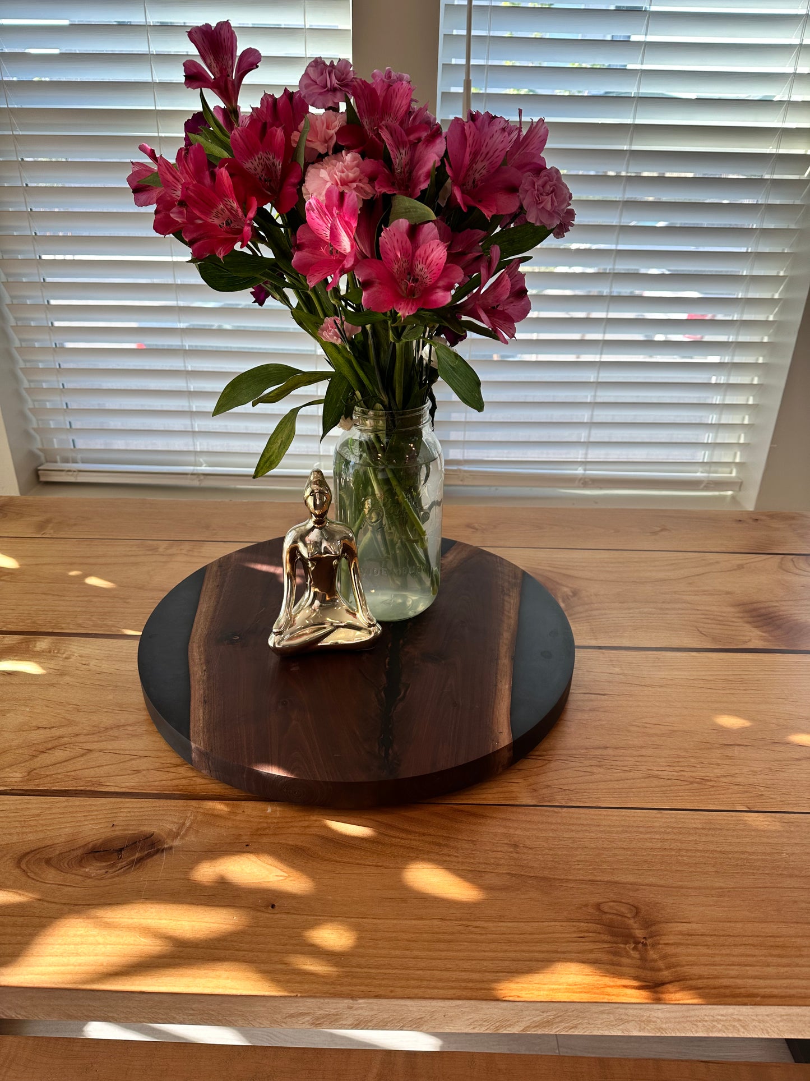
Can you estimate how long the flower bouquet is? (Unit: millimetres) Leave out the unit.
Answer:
434
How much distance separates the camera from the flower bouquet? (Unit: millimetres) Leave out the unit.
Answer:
783
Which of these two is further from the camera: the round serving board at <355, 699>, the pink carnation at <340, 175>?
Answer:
round serving board
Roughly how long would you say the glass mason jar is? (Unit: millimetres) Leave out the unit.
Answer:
173
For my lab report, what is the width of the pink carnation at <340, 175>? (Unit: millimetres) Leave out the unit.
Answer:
52
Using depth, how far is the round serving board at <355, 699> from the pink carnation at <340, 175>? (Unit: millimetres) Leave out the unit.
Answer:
393
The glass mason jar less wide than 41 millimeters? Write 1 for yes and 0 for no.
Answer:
0
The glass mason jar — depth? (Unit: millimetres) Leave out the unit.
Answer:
964
